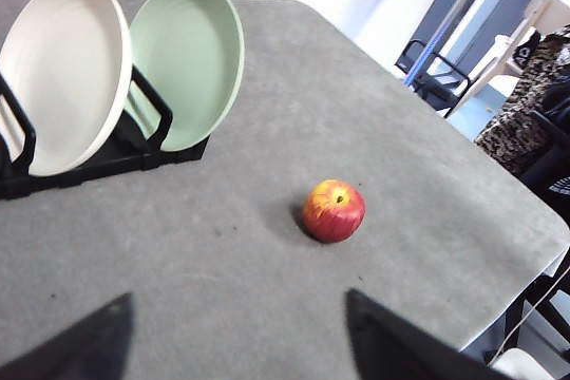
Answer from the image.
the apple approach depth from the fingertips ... 41.0 centimetres
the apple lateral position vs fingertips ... right: 11.0 centimetres
